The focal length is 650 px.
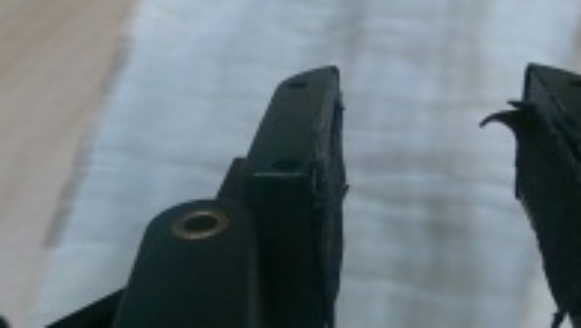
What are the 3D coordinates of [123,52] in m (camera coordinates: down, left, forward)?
(-0.032, 0.046, 0.188)

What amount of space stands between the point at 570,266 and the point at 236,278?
0.140ft

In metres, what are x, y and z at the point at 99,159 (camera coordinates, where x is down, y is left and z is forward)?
(-0.001, 0.048, 0.174)

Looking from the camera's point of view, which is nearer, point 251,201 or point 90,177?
point 251,201

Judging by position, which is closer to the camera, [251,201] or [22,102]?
[251,201]

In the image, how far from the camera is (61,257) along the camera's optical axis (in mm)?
163

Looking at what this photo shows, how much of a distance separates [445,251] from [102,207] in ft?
0.286

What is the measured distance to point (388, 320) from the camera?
15.8 cm

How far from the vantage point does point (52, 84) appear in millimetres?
183

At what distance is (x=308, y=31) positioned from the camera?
0.636 ft

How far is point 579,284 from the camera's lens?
0.076 meters

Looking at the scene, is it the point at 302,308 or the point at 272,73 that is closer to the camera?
the point at 302,308

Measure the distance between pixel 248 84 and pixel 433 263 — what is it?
71 millimetres

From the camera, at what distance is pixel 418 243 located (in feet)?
0.546

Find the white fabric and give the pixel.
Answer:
[397,10]

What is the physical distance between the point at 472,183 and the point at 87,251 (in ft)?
0.325

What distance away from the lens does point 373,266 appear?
163mm

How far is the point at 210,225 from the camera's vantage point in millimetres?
78
